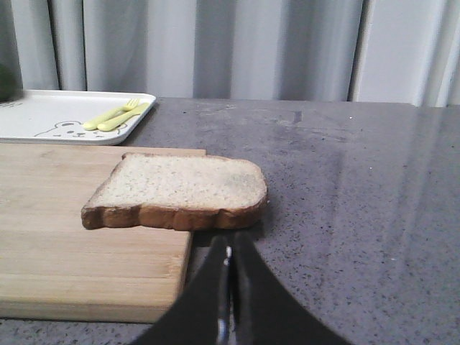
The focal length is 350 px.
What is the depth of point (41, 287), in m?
0.208
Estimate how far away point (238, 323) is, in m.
0.077
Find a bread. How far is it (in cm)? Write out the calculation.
Position in the image: (190, 193)
Edge pixels: (96, 190), (267, 193)
Size in pixels = √((267 - 96)² + (193 - 190)²) = 171 px
Real size ≈ 13.7 cm
Depth = focal length · real size / size in pixels = 350 · 13.7 / 171 = 28.0 cm
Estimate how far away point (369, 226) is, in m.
0.306
